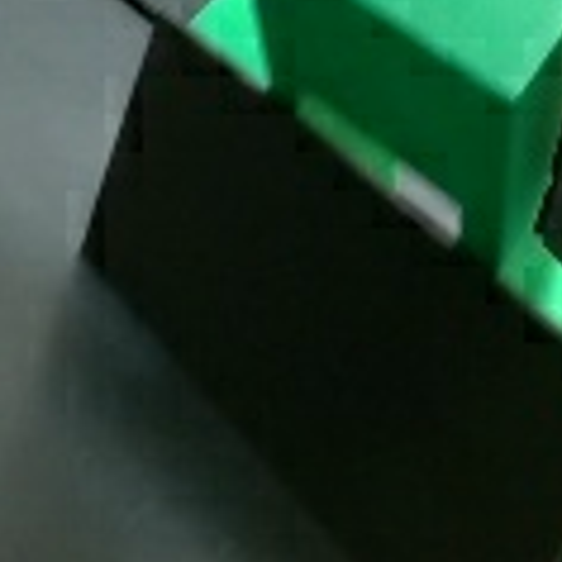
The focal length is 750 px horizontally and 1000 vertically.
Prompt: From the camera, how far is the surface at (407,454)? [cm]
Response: Approx. 13.8 cm

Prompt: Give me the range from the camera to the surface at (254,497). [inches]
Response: Approx. 5.7 in

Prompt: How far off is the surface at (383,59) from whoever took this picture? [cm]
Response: Approx. 15.8 cm

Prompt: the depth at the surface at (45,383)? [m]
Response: Approx. 0.139 m

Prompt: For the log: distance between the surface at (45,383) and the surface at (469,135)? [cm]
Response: Approx. 8.9 cm

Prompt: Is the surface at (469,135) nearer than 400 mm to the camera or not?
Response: Yes

